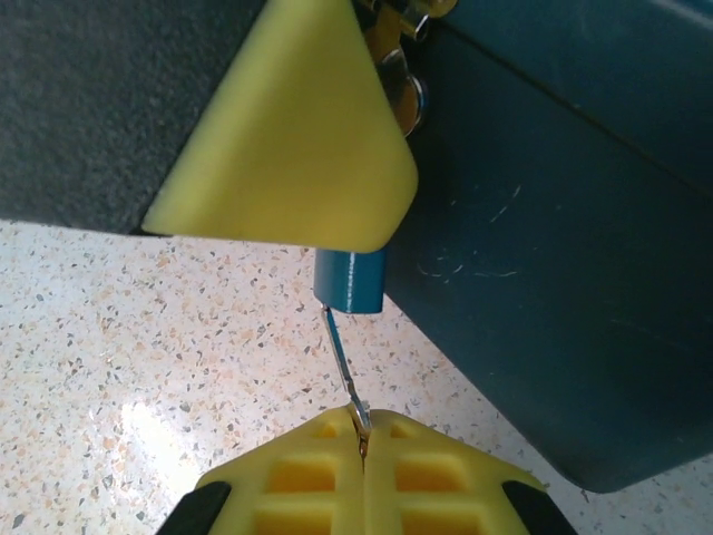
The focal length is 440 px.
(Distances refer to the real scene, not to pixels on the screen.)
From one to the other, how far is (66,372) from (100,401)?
2.2 centimetres

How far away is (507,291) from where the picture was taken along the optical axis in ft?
0.279

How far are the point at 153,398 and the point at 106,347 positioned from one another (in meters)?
0.033

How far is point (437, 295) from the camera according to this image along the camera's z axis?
3.79 inches

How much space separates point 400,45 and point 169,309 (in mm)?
149

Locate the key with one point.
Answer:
[340, 359]

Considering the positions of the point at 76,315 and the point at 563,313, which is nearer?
the point at 563,313

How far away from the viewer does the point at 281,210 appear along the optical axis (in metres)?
0.056

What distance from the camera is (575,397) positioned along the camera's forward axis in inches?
3.33

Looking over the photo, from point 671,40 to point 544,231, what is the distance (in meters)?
0.031

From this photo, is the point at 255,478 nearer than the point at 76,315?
Yes

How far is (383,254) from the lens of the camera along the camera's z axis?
0.248ft

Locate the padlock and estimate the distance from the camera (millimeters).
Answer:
(350, 282), 74 millimeters

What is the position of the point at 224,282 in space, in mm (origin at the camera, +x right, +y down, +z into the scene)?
(-57, 4, 186)

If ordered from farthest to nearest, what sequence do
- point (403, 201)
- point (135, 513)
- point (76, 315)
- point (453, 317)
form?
point (76, 315) → point (135, 513) → point (453, 317) → point (403, 201)

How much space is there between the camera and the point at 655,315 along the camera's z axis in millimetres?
70

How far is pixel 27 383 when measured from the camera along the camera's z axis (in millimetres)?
181

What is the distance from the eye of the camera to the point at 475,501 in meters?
0.059

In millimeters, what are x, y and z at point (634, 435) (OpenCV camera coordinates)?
(51, 30, 80)
